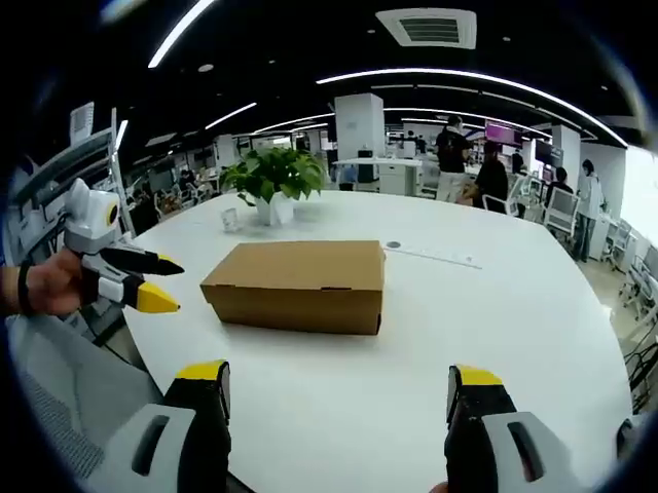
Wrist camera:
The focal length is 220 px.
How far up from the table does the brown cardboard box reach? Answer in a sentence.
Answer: I'd say 9.2 cm.
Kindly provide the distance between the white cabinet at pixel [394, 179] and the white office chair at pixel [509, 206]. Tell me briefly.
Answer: approx 168.0 cm
